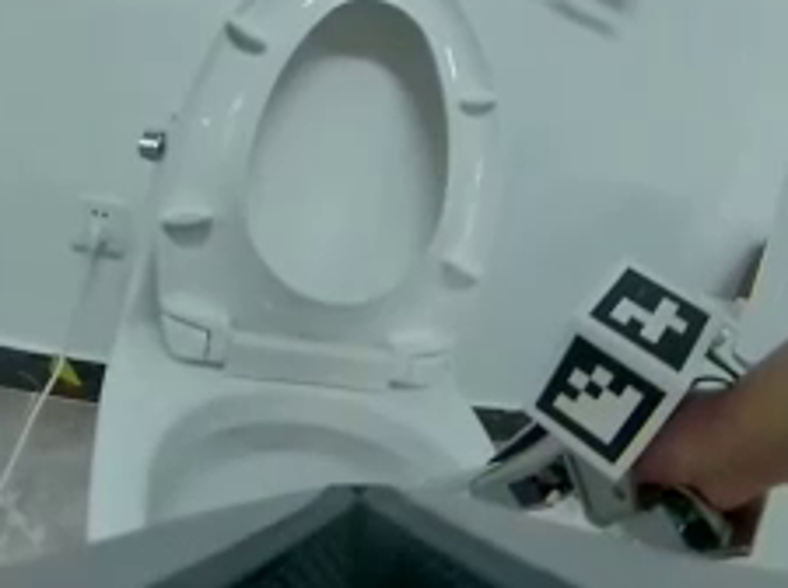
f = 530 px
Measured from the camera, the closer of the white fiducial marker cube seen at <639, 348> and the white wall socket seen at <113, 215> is the white fiducial marker cube.
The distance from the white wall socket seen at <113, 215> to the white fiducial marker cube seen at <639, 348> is 0.813 m.
